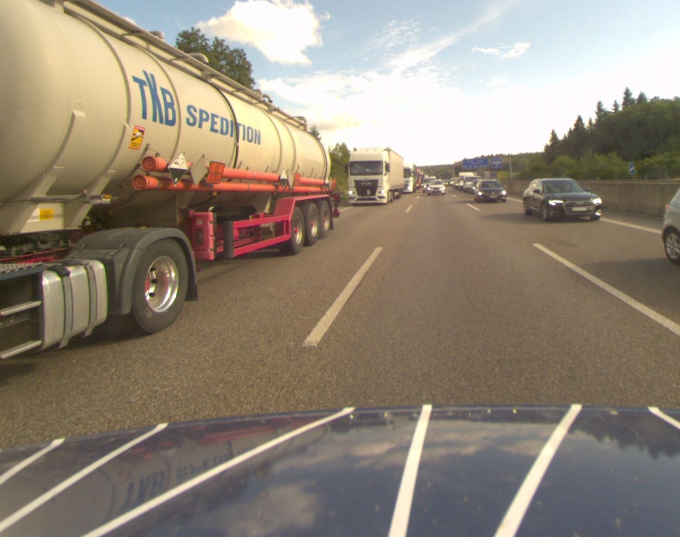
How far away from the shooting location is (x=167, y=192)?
5.65 metres

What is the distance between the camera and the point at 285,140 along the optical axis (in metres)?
9.84

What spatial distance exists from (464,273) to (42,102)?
6.03 m

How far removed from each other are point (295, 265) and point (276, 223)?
0.94 meters

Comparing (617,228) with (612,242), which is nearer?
(612,242)

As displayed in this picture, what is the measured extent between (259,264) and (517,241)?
617 centimetres

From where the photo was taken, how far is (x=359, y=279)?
7.83m

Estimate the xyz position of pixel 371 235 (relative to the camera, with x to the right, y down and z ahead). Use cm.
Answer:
(108, -104, 1376)

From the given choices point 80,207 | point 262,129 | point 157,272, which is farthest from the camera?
point 262,129

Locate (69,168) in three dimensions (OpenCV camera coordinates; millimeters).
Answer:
(-2366, -941, 4446)

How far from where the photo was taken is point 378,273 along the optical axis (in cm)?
815

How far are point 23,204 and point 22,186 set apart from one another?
226mm

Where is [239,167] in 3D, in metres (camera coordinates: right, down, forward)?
(-1.58, -1.69, 7.60)

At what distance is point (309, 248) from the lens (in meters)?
11.0

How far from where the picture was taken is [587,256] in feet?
27.0

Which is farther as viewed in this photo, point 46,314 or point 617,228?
point 617,228

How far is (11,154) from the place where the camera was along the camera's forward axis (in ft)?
13.0

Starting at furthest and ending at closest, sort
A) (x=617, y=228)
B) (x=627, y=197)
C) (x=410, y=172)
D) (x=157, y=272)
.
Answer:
(x=410, y=172) > (x=627, y=197) > (x=617, y=228) > (x=157, y=272)

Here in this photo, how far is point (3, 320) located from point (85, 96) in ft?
6.47

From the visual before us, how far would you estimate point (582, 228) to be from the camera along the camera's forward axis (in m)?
12.4

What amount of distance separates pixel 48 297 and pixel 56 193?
1050 millimetres

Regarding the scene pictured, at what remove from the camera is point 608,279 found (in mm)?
6404

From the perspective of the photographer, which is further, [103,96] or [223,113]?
[223,113]
